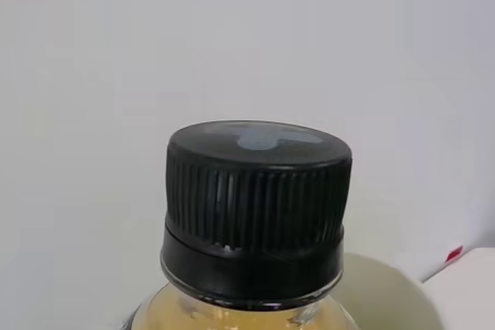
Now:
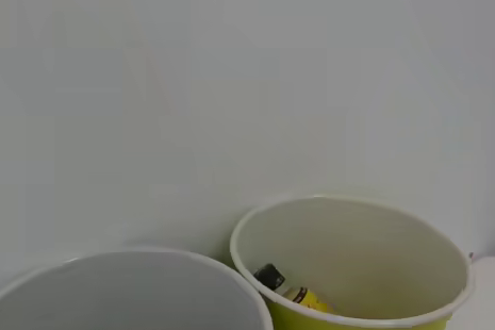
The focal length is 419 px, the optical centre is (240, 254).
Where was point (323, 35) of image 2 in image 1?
[290, 92]
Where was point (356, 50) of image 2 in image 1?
[328, 97]
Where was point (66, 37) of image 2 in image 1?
[10, 170]
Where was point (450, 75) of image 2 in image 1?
[433, 92]
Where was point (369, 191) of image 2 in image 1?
[353, 221]
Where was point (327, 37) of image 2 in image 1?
[295, 93]
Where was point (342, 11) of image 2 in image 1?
[309, 63]
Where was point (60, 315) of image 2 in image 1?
out of view
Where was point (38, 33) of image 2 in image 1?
out of view
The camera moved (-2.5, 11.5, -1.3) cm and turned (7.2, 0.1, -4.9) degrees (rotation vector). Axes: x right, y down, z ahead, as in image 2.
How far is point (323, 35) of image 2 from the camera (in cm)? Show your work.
Same point in image 1: (290, 92)
Lens distortion: small
Without the rotation = (290, 92) rotated by (-7.2, -0.1, 4.9) degrees = (298, 155)
Disparity in y = 155 − 35 = 120 px
Pixels from centre = 155 − 254 = -99 px
Depth = (focal length × move down − pixels from centre × move ahead) ÷ disparity = (419 × 11.5 − (-99) × (-1.3)) ÷ 120 = (4818.5 − 128.7) ÷ 120 = 4689.8 ÷ 120 = 39.1 cm
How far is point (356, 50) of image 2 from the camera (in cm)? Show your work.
Same point in image 1: (328, 97)
Lens distortion: small
Without the rotation = (328, 97) rotated by (-7.2, -0.1, 4.9) degrees = (334, 162)
Disparity in y = 162 − 50 = 112 px
Pixels from centre = 162 − 254 = -92 px
Depth = (focal length × move down − pixels from centre × move ahead) ÷ disparity = (419 × 11.5 − (-92) × (-1.3)) ÷ 112 = (4818.5 − 119.6) ÷ 112 = 4698.9 ÷ 112 = 42.0 cm
